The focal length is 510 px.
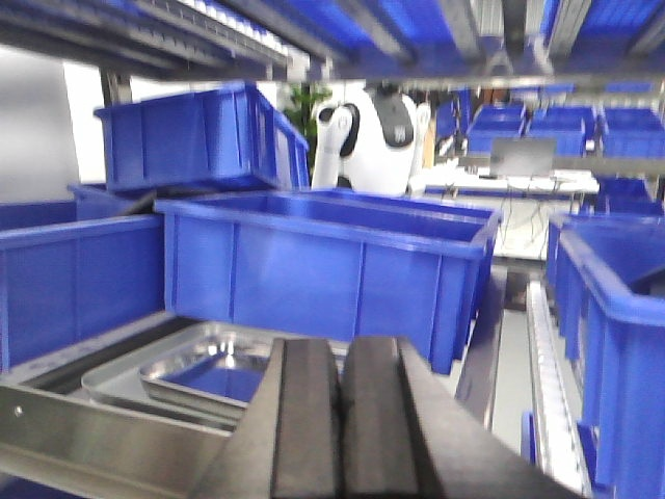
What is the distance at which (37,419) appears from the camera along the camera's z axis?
46.6 centimetres

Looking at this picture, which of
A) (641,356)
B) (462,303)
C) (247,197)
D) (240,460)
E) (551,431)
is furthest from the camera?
(247,197)

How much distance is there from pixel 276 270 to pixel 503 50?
77.3 cm

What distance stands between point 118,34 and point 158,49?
137 mm

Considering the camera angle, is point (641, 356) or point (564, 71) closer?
point (641, 356)

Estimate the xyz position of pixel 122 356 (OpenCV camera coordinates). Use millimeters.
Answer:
(-257, 151, 624)

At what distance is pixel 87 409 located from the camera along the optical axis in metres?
0.448

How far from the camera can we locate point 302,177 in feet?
4.348

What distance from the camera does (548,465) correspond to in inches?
17.55

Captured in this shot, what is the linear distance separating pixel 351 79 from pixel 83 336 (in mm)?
883

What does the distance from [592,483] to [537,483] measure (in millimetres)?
409

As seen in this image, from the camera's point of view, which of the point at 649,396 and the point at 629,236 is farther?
the point at 629,236

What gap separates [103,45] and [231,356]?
2.744 ft

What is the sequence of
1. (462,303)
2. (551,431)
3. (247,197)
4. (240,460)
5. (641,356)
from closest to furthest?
1. (240,460)
2. (641,356)
3. (551,431)
4. (462,303)
5. (247,197)

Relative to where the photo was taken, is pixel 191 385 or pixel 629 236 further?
pixel 629 236

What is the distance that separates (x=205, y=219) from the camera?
731mm

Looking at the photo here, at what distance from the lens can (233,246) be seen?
72.2cm

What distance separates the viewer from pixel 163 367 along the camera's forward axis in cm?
58.4

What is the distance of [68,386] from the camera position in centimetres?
55.2

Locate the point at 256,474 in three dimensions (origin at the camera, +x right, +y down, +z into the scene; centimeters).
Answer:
(-1.1, 3.6, 7.5)

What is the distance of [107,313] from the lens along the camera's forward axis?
2.278 ft

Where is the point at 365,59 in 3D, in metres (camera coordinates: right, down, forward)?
(0.083, -0.430, 1.258)

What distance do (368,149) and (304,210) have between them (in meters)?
0.878
